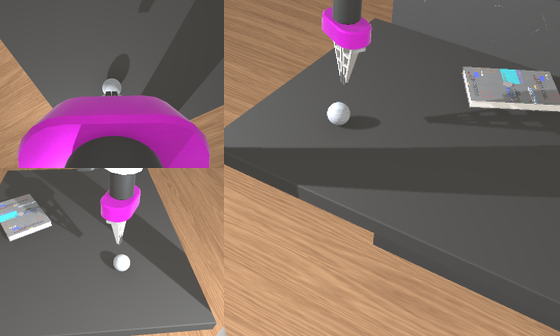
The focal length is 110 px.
1. Tell me if the ball at pixel [111, 85] is nearer to the camera than 20 inches. Reply YES or NO.
YES
2. What distance is point [38, 113] from the camera at (inches)?
49.7 inches or so.
3. Point [149, 94] is how far from the camera (inches)?
I'd estimate 9.9 inches.
4. Estimate the distance that separates point [135, 44] and the ball at pixel [111, 85]. (Unit: inches)
It comes to 3.9 inches.
